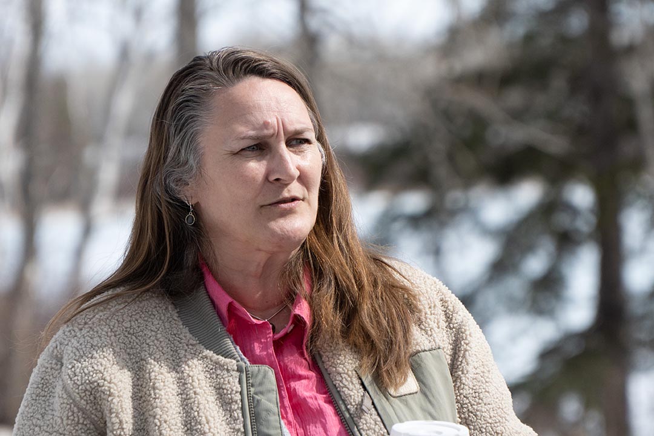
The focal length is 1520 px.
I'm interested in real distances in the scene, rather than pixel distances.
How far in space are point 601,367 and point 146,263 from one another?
8.90m

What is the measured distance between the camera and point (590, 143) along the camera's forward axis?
1263cm

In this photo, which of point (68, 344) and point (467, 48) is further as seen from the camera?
point (467, 48)

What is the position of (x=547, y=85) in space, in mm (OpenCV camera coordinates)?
(1880, -1132, 12914)

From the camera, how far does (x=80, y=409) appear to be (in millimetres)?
3240

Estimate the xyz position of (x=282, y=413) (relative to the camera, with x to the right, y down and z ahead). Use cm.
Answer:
(-10, 44, 339)

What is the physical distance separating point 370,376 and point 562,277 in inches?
385

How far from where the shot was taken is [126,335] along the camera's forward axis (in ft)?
11.4

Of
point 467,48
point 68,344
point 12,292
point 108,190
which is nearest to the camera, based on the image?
point 68,344

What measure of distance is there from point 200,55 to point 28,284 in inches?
454

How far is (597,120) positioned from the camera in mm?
12586

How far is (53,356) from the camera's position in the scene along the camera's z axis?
340 centimetres

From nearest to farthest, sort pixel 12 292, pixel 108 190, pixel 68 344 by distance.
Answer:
pixel 68 344 → pixel 12 292 → pixel 108 190

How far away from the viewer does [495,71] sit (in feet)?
42.9

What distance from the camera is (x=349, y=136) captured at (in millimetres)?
14148

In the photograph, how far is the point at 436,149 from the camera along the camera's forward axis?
1316 centimetres

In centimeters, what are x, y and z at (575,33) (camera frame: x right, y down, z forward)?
(211, -157, 1284)

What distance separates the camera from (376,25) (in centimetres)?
1273

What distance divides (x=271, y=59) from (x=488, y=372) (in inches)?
37.5

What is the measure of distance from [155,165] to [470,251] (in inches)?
418

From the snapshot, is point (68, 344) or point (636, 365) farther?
point (636, 365)

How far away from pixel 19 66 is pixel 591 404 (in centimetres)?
747

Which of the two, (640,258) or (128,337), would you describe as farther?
(640,258)
